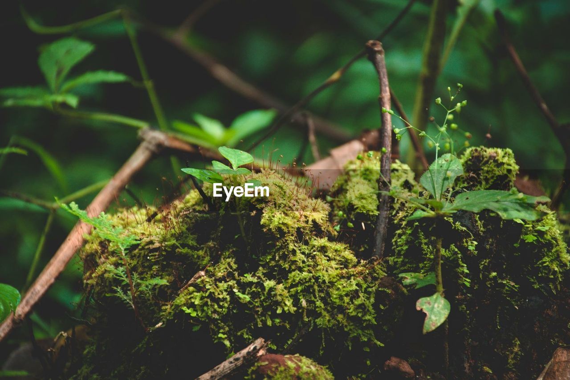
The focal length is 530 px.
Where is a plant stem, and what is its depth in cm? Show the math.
Position in the image: (441, 292)
Edges: (437, 239), (446, 373)
Size in the image = sqrt((446 - 437)^2 + (373 - 239)^2) = 134 px
Physical size: about 6.8 cm
Distance = focal length * physical size / size in the image = 530 * 6.8 / 134 = 26.9 cm
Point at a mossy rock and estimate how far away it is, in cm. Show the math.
Position in the image: (231, 287)
Edges: (89, 296), (402, 289)
Size in the image = sqrt((402 - 89)^2 + (296 - 289)^2) = 313 px
Physical size: about 17.0 cm
Distance = focal length * physical size / size in the image = 530 * 17.0 / 313 = 28.8 cm
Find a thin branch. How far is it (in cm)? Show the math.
Position in the image: (384, 145)
Edges: (378, 41), (383, 255)
Size in the image = sqrt((383 - 378)^2 + (255 - 41)^2) = 214 px
Physical size: about 12.4 cm
Distance = focal length * physical size / size in the image = 530 * 12.4 / 214 = 30.7 cm
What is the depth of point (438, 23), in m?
0.418
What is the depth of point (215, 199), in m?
0.307
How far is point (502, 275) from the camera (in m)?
0.286
